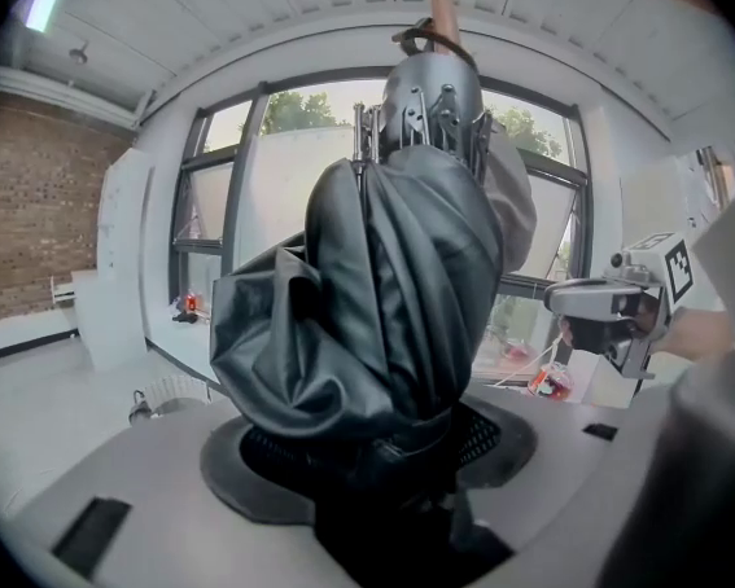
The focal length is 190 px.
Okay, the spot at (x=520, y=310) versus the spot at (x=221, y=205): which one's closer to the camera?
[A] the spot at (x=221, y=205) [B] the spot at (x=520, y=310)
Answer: [B] the spot at (x=520, y=310)
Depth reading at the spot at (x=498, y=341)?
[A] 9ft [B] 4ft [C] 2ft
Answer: [B] 4ft
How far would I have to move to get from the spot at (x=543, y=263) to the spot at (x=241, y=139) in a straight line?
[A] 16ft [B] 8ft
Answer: [B] 8ft
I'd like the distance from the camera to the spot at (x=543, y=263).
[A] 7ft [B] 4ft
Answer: [B] 4ft
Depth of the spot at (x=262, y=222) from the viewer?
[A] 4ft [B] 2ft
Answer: [A] 4ft
